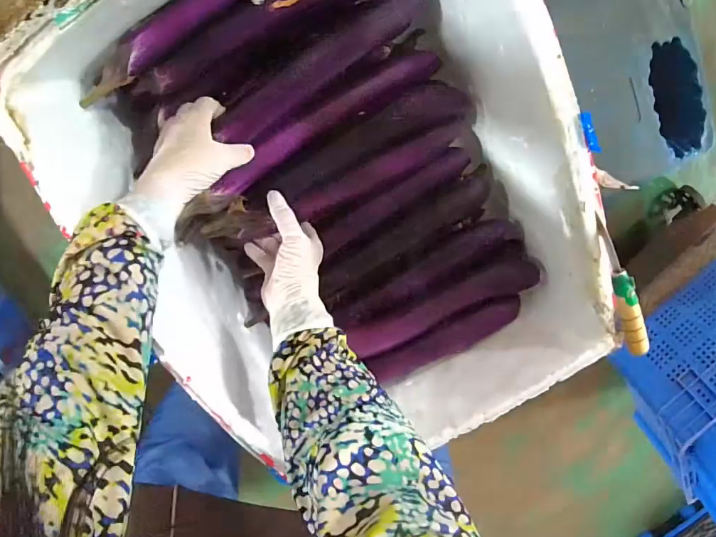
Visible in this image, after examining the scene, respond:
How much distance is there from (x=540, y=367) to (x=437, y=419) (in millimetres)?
142

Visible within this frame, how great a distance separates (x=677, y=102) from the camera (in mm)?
649

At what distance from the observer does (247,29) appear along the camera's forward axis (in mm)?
370

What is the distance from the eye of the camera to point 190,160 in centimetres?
34.5

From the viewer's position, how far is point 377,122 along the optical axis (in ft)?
1.559

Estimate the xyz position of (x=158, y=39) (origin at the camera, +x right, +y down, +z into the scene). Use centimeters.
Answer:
(-20.1, -22.7, 35.3)

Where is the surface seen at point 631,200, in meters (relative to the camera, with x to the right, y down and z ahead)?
(0.633, -0.182, 0.877)

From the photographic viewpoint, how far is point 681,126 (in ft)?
2.206

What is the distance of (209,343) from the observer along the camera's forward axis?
0.435m

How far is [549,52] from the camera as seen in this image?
12.30 inches

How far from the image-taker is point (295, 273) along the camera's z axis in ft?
1.386

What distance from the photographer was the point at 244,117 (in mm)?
405

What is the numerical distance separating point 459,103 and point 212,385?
0.451 metres

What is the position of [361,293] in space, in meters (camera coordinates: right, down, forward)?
(0.004, 0.033, 0.569)
